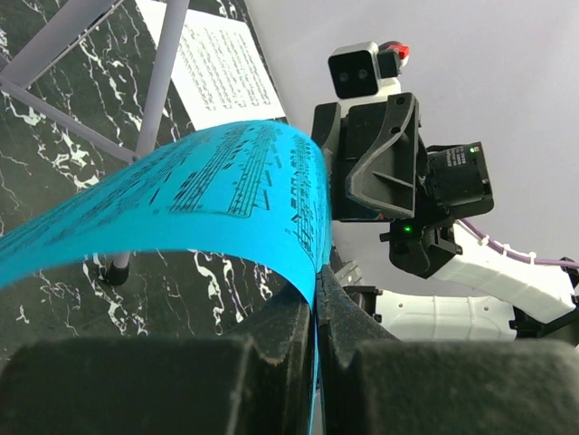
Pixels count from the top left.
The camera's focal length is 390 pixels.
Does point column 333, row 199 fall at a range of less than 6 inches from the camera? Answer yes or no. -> no
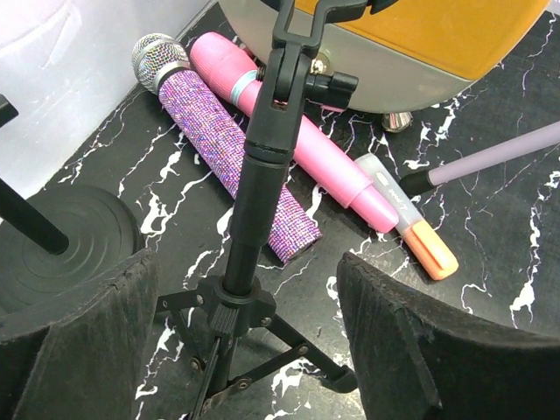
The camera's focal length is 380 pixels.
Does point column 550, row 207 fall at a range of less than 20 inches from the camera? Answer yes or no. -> yes
